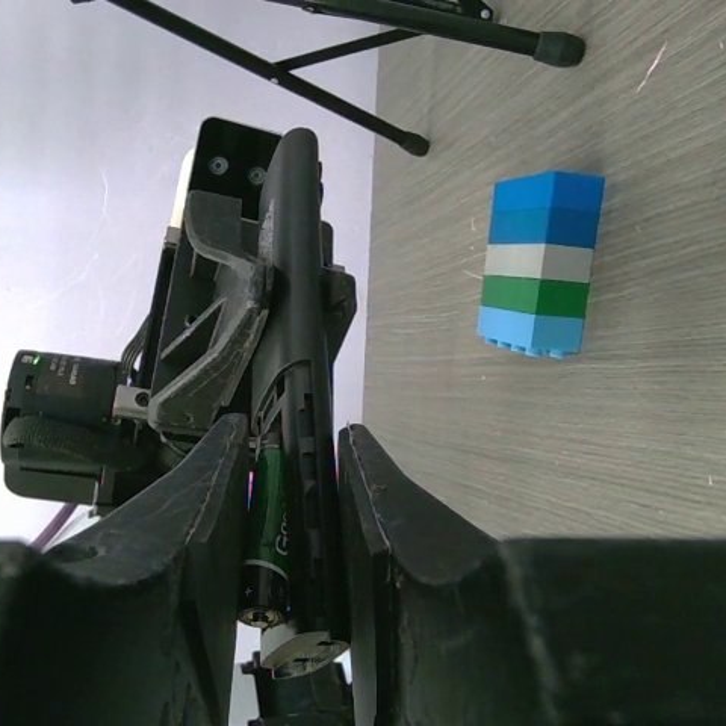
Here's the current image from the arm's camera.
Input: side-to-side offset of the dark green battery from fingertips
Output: Left by 0.005 m
